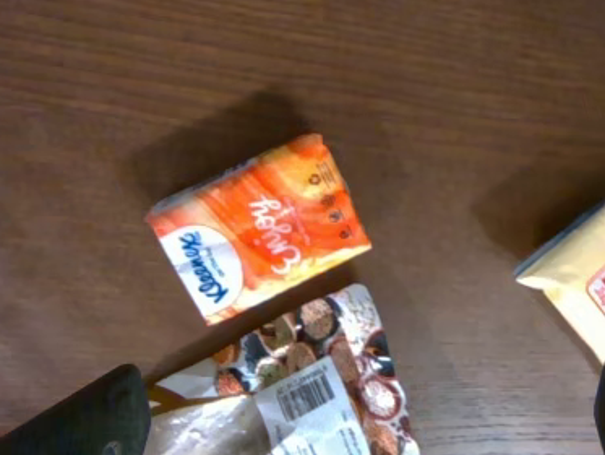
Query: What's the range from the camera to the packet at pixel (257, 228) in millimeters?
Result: 207
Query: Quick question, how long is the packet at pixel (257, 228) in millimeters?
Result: 73
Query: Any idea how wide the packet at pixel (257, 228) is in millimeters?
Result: 52
